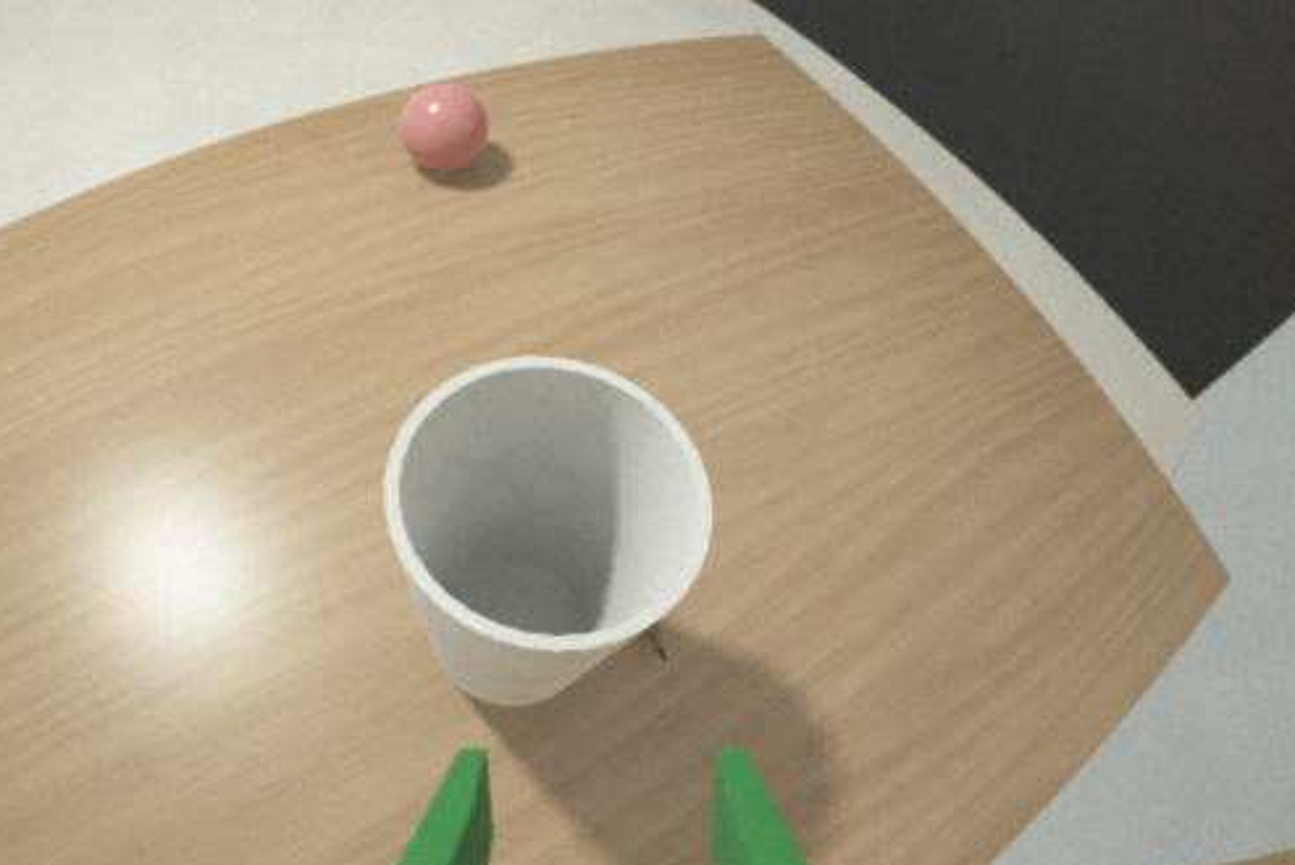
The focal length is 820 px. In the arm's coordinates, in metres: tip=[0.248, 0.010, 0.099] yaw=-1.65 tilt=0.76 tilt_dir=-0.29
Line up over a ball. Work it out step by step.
Ball: pixel (445, 127)
Where the gripper would land, going straight down: (514, 852)
Offset right in the image: about -0.047 m
Offset up in the image: about 0.275 m
Image right, in the arm's axes = (cos(yaw), sin(yaw)) = (cos(-1.65), sin(-1.65)) = (-0.079, -0.997)
Image up, in the arm's axes = (-sin(yaw), cos(yaw)) = (0.997, -0.079)
Move = offset right * image right + offset up * image up = -0.047 * (-0.079, -0.997) + 0.275 * (0.997, -0.079) = (0.278, 0.025) m
New position = tip + move = (0.248, 0.010) + (0.278, 0.025) = (0.526, 0.035) m
Length of the move = sqrt(0.278^2 + 0.025^2) = 0.279 m
Lined up before the move (within 0.02 m)? 0.279 >= 0.02, so no
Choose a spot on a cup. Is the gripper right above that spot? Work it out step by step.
Cup: pixel (542, 521)
Where the gripper would land, going straight down: (514, 852)
Offset right in the image: about 0.002 m
Offset up in the image: about 0.095 m
Image right, in the arm's axes = (cos(yaw), sin(yaw)) = (cos(-1.65), sin(-1.65)) = (-0.079, -0.997)
Image up, in the arm's axes = (-sin(yaw), cos(yaw)) = (0.997, -0.079)
Move = offset right * image right + offset up * image up = 0.002 * (-0.079, -0.997) + 0.095 * (0.997, -0.079) = (0.095, -0.009) m
New position = tip + move = (0.248, 0.010) + (0.095, -0.009) = (0.343, 0.001) m
Length of the move = sqrt(0.095^2 + (-0.009)^2) = 0.095 m
Lined up (within 0.02 m)? 0.095 >= 0.02, so no
